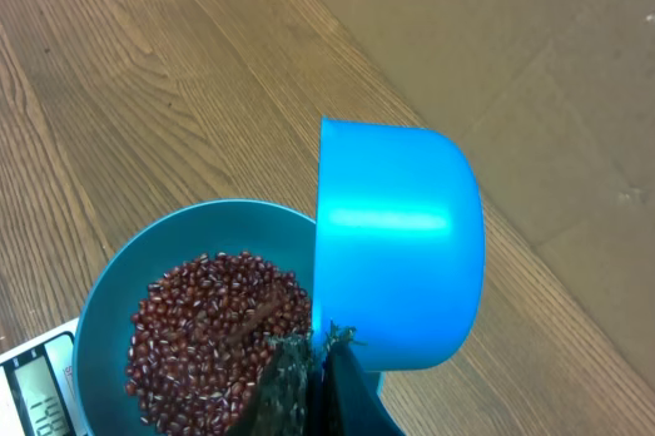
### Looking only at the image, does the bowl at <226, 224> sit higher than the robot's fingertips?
Yes

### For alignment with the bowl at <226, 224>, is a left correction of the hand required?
Yes

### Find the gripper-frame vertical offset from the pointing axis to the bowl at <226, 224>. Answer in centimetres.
Down: 5.3 cm

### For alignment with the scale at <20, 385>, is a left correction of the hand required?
Yes

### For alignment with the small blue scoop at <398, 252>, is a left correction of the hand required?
No

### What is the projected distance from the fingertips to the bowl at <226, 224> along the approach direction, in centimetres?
17.3 cm

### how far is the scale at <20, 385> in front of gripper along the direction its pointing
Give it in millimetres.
112 mm

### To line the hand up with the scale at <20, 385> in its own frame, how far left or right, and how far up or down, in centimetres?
Left: 19.4 cm / down: 13.7 cm

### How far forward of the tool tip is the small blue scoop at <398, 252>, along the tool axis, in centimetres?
1.2 cm

